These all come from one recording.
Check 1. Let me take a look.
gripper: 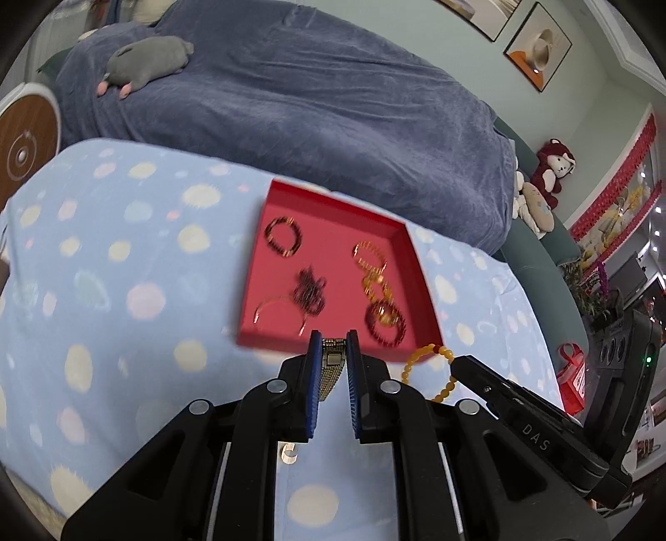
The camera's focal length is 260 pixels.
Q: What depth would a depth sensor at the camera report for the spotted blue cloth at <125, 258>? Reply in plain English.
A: Its depth is about 23.1 cm.
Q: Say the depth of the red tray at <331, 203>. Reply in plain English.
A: That's 39.3 cm.
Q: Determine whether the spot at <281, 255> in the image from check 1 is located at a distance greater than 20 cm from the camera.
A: Yep
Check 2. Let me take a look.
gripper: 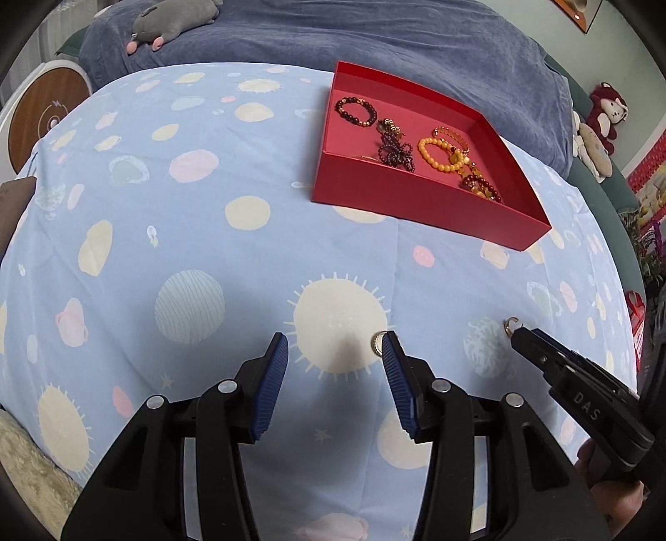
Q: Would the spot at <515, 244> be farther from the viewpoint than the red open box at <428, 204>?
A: Yep
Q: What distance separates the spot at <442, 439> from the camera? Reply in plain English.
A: 5.3 cm from the camera.
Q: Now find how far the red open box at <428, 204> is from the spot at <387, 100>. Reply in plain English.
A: ~23.2 cm
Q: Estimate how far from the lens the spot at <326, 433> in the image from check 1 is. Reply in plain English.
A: Roughly 21.8 cm.
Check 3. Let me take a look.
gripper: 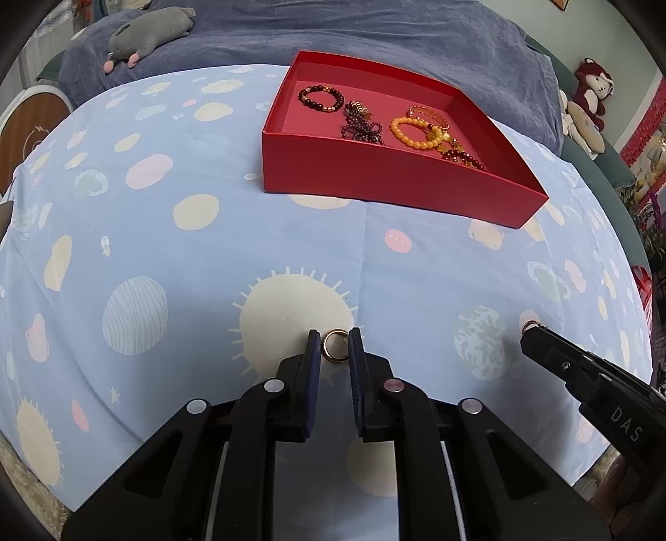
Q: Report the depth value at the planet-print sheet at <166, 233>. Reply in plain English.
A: That's 13.9 cm.
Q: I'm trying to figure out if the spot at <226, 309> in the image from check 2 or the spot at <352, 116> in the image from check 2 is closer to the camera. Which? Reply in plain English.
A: The spot at <226, 309> in the image from check 2 is the nearer one.
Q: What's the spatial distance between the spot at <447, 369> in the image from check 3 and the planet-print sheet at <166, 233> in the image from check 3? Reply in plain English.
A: That's roughly 19.0 cm.
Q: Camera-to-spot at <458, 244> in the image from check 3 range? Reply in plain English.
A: It's roughly 17.5 cm from the lens.
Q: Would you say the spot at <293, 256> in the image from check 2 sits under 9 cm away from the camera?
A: Nope
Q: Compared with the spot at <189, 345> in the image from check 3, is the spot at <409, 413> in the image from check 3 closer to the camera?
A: Yep
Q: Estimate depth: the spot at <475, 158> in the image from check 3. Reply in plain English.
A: About 25.3 cm from the camera.
